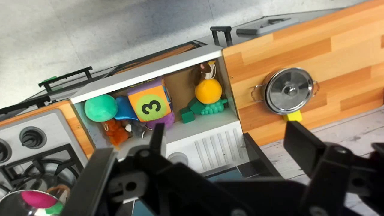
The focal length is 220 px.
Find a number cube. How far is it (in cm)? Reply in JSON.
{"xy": [150, 103], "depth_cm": 46.3}
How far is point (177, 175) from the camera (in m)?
0.10
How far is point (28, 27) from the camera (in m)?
0.88
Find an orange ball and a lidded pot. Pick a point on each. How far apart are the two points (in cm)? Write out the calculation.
Orange ball: at (208, 91), depth ≈ 48.7 cm
Lidded pot: at (289, 91), depth ≈ 42.9 cm
Gap across the image ≈ 15.3 cm
Depth gap = 48.7 - 42.9 = 5.8 cm
Straight-line distance = sqrt(gap across the image^2 + depth gap^2) = sqrt(15.3^2 + 5.8^2) = 16.4 cm
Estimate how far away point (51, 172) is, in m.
0.46
